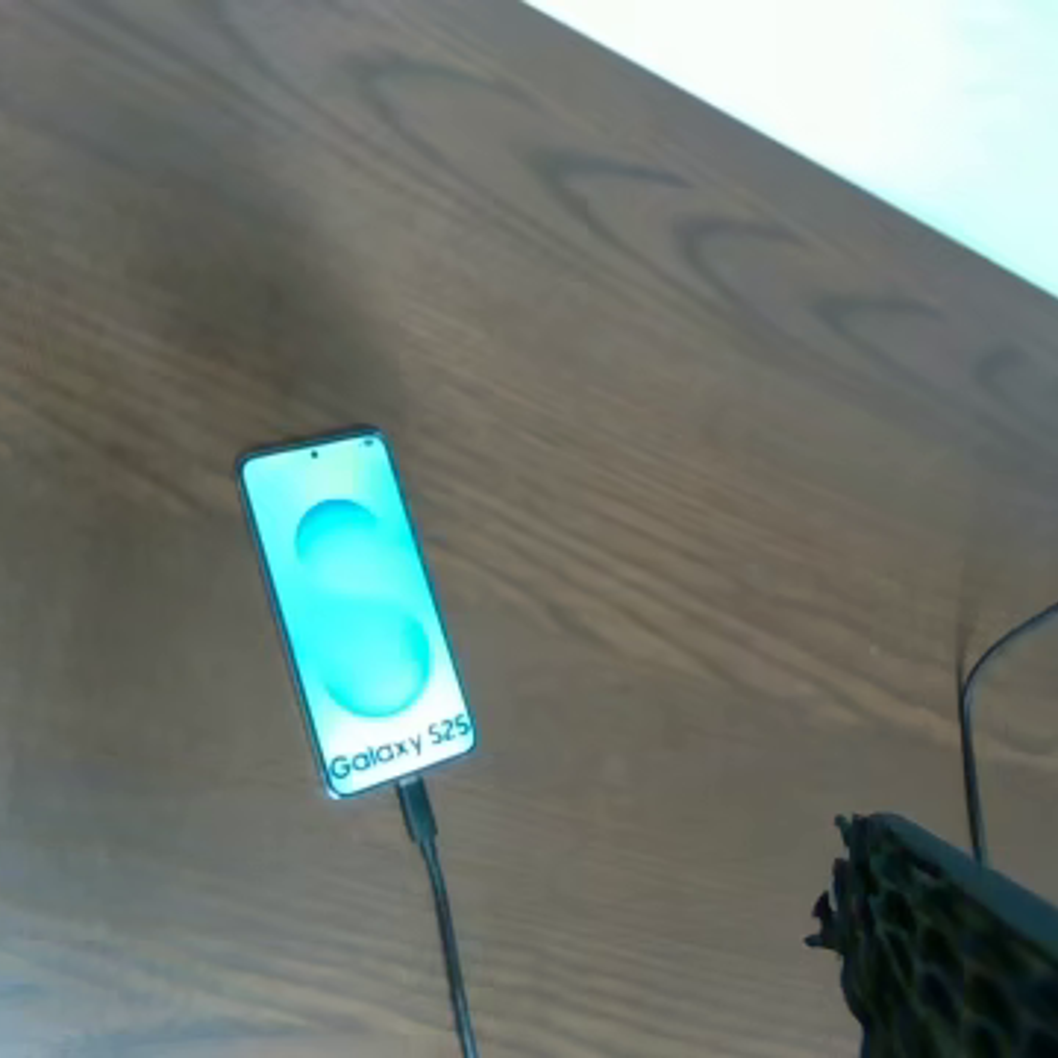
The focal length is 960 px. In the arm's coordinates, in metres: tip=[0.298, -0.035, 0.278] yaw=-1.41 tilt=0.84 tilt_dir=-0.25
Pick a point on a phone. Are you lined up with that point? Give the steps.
Phone: at (324, 501)
Where the gripper would land if lowered straight down: (83, 831)
Gap right in the image: about 0.083 m
Gap up in the image: about 0.135 m
Image right, in the arm's axes = (cos(yaw), sin(yaw)) = (cos(-1.41), sin(-1.41)) = (0.160, -0.987)
Image up, in the arm's axes = (-sin(yaw), cos(yaw)) = (0.987, 0.160)
Move = gap right * image right + gap up * image up = 0.083 * (0.160, -0.987) + 0.135 * (0.987, 0.160) = (0.147, -0.060) m
Goal = tip + move = (0.298, -0.035) + (0.147, -0.060) = (0.445, -0.095) m
Length of the move = sqrt(0.147^2 + (-0.060)^2) = 0.159 m
Lined up (within 0.02 m)? 0.159 >= 0.02, so no
